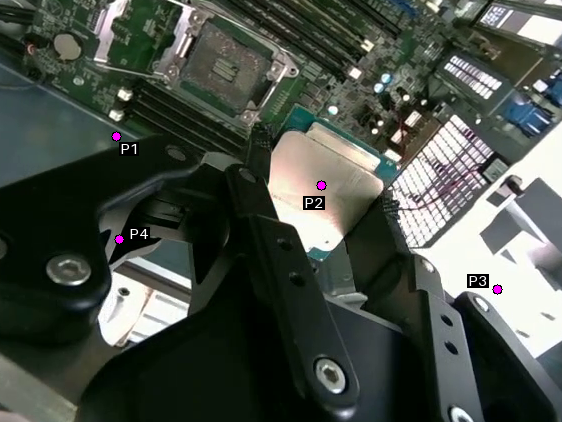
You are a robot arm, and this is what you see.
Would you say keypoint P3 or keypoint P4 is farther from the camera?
Keypoint P3.
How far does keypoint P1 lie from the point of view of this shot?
0.334 meters.
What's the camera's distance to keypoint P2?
0.143 meters.
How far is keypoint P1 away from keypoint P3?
0.452 meters.
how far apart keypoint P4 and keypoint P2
0.072 meters.
